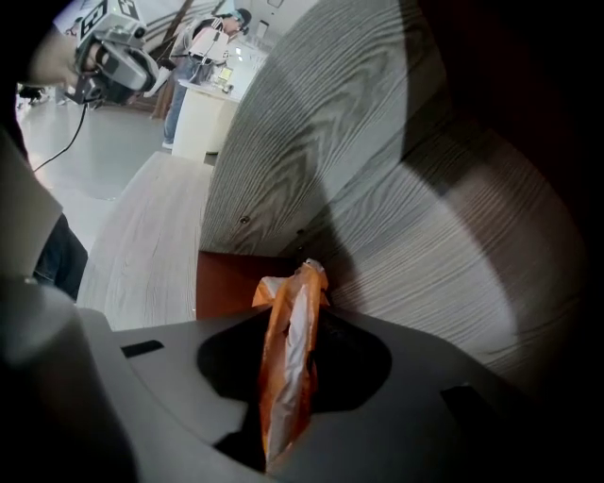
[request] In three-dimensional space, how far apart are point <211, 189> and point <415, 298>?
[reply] The distance is about 0.177 m.
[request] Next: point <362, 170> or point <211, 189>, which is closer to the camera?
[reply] Point <211, 189>, it seems.
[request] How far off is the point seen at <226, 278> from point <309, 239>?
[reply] I get 0.109 m.
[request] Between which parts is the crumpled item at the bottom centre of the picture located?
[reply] Between the gripper's jaws
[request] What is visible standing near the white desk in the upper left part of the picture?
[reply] A person wearing a cap
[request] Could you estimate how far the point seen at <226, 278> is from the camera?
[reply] The camera is 0.137 m from the point seen at <226, 278>.
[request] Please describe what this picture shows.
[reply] A wide-angle view from a gripper shows a crumpled orange and white item held in front of grey wood-grain panels, with a person and some equipment in a bright room in the background.
